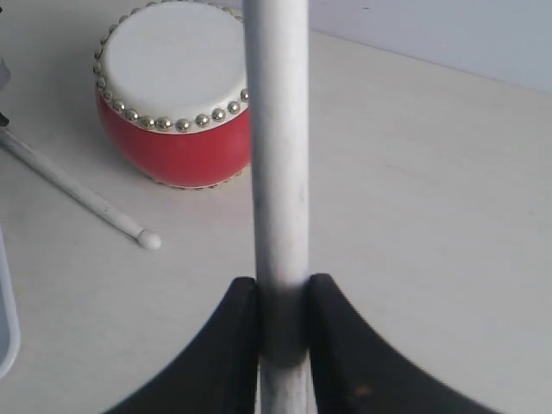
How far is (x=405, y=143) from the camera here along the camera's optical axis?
1.327 feet

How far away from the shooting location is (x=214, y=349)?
8.1 centimetres

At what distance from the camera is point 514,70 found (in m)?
0.43

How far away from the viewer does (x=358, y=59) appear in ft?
1.47

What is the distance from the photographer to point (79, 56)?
0.43 metres

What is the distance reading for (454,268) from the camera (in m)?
0.35

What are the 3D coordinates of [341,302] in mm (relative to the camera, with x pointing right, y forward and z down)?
(15, 98, 26)

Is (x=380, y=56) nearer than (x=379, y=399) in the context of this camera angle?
No

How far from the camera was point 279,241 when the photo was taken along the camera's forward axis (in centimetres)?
9.8

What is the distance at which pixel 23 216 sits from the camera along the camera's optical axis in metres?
0.35

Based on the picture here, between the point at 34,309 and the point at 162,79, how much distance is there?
198mm

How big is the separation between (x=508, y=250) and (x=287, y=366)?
12.64 inches

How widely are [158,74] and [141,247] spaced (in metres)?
0.14

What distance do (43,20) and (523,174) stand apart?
50.3 cm

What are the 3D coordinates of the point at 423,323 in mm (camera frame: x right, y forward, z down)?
(115, 332, 104)

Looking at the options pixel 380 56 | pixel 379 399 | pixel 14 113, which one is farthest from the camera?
pixel 380 56

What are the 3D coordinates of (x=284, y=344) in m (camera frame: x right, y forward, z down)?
(0.002, 0.105, 0.038)

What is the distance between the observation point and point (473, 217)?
14.72 inches

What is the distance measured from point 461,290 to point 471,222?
62mm

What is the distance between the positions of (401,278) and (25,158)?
1.111ft

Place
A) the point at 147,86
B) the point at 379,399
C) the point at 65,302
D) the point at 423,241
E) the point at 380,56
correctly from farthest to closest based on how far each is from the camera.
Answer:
the point at 380,56, the point at 423,241, the point at 65,302, the point at 147,86, the point at 379,399

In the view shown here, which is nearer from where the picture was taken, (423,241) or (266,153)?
(266,153)

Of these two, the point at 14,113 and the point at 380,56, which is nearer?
the point at 14,113
